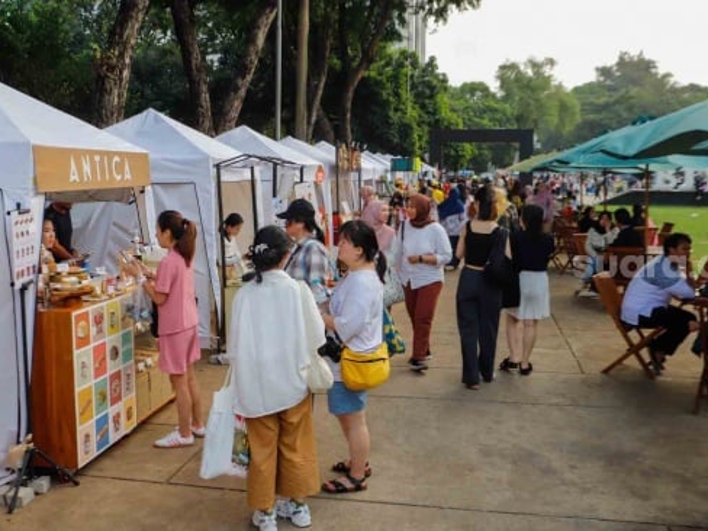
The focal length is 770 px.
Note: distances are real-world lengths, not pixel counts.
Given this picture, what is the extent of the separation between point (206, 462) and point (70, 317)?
4.76 ft

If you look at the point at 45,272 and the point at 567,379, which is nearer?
the point at 45,272

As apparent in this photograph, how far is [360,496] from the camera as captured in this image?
178 inches

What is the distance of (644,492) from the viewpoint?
182 inches

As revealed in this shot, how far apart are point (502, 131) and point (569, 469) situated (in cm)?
3205

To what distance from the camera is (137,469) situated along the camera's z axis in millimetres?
4932

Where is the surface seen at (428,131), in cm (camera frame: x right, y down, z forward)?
(391, -705, 4065)

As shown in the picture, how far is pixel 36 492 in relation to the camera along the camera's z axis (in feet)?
14.8

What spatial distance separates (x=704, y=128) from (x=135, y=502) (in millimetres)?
5003

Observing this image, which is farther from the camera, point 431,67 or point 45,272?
point 431,67

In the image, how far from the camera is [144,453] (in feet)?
17.1

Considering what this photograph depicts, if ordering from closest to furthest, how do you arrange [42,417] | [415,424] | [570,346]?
[42,417] < [415,424] < [570,346]

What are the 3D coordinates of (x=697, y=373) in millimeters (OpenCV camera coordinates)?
(3210, 1012, 7321)

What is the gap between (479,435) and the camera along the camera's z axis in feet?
18.4

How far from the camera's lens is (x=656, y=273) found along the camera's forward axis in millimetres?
6853

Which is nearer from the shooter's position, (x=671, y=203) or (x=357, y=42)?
(x=357, y=42)

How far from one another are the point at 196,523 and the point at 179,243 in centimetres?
181

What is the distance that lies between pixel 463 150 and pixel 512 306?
52559mm

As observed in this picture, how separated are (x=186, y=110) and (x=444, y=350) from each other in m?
23.7

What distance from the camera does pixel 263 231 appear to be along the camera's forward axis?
12.7 ft

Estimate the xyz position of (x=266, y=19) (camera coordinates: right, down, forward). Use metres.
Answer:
(-1.65, -4.62, 14.48)

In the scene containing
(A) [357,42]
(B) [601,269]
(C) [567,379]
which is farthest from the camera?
(A) [357,42]

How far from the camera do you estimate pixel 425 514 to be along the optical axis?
14.1ft
